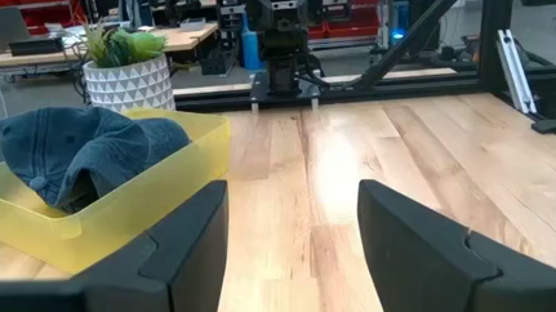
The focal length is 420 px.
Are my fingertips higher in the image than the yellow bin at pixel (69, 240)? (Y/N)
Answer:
Y.
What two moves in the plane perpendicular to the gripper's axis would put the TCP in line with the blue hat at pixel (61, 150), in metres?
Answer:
0.231 left; 0.125 down
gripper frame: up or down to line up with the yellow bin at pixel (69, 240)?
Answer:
down
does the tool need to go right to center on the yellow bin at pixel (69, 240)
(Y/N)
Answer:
N.
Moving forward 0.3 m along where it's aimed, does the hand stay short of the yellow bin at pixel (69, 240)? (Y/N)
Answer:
N.
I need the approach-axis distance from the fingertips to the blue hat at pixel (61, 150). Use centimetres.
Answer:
33.3
